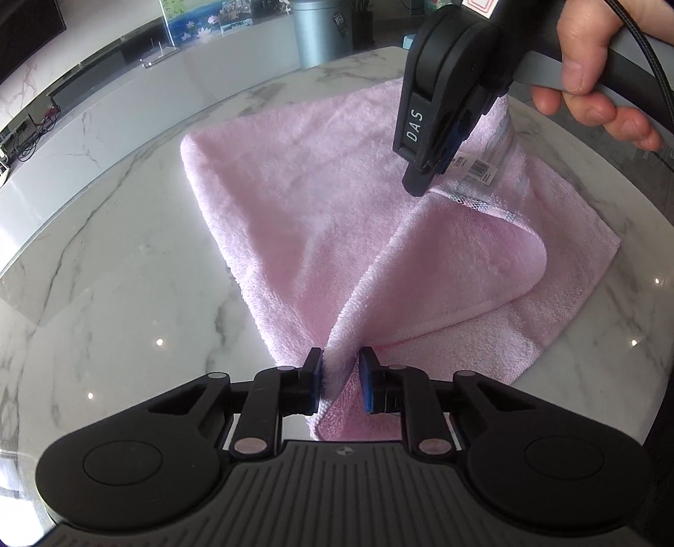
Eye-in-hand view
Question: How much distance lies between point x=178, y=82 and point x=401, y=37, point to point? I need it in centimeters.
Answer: 128.8 centimeters

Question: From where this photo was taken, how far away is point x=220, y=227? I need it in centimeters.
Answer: 21.5 centimeters

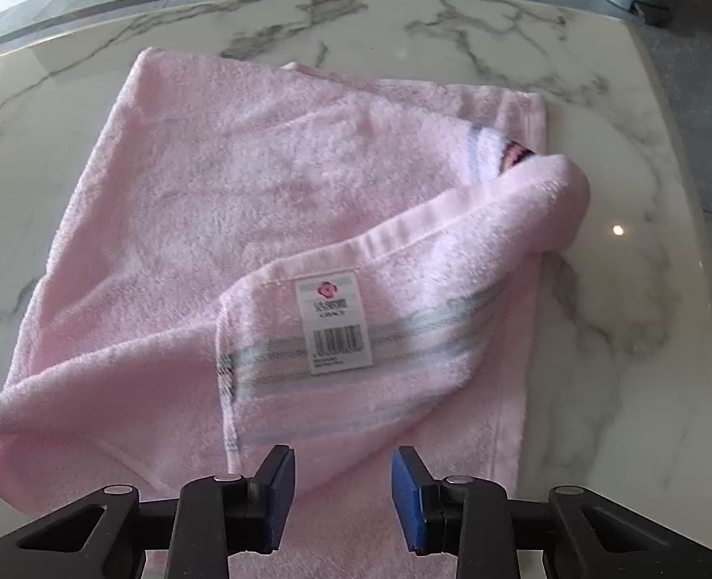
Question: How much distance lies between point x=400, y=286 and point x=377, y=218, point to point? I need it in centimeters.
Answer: 5.1 centimeters

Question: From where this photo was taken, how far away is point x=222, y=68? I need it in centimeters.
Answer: 34.9 centimeters

